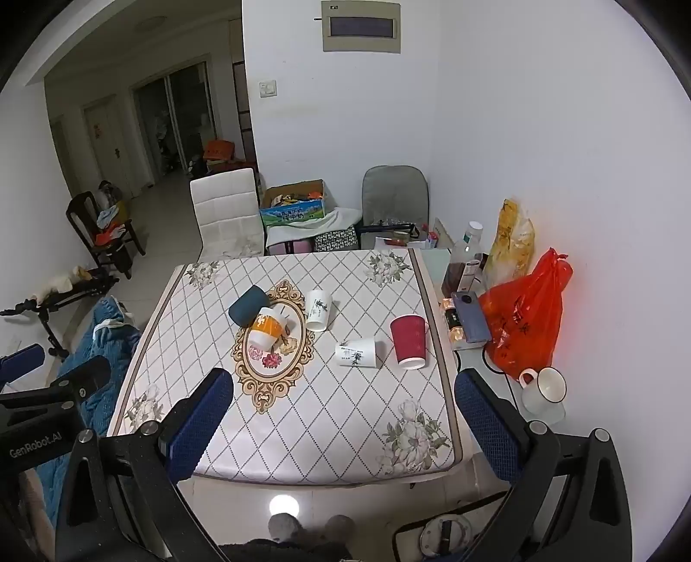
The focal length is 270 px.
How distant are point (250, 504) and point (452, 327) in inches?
44.94

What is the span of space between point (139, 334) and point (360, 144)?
1.52 meters

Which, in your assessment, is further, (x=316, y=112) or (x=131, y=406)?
(x=316, y=112)

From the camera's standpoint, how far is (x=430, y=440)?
470 millimetres

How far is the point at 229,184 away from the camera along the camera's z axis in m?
1.30

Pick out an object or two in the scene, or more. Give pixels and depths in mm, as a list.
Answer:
- red plastic bag [525, 316]: 492 mm
- phone [470, 316]: 609 mm
- white mug [544, 389]: 456 mm

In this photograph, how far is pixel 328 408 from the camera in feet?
1.75

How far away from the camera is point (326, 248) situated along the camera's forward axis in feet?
4.62

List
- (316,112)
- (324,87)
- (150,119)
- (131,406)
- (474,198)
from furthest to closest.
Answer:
(150,119) > (316,112) > (324,87) > (474,198) > (131,406)

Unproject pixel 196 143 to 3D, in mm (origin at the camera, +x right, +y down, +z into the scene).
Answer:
(-2524, -2604, 3530)

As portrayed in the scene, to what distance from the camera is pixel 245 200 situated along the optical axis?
1.36 meters

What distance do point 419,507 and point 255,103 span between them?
6.918 feet

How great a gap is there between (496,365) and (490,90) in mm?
878

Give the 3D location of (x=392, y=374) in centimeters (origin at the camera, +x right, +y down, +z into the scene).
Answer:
(11.6, 18.4, 58.7)

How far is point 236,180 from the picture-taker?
50.82 inches

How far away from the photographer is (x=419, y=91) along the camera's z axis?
3.377 ft

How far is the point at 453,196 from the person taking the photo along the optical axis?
1120 mm

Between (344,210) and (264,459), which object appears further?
(344,210)
